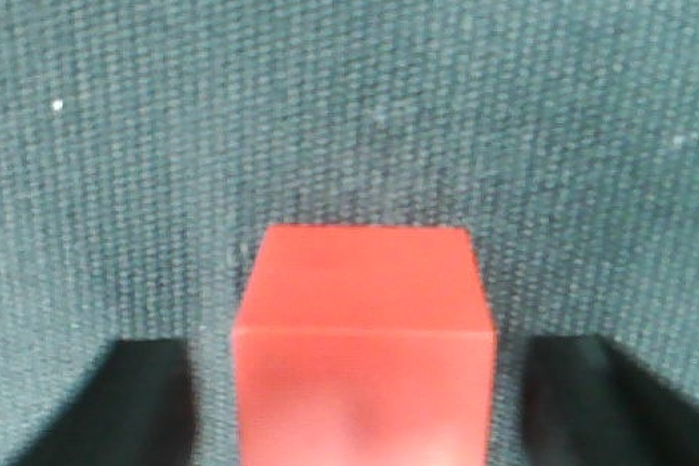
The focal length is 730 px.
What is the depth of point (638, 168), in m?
0.115
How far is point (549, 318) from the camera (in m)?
0.125
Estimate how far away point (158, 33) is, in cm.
11.0
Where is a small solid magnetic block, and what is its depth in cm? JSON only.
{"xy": [367, 339], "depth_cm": 9.0}
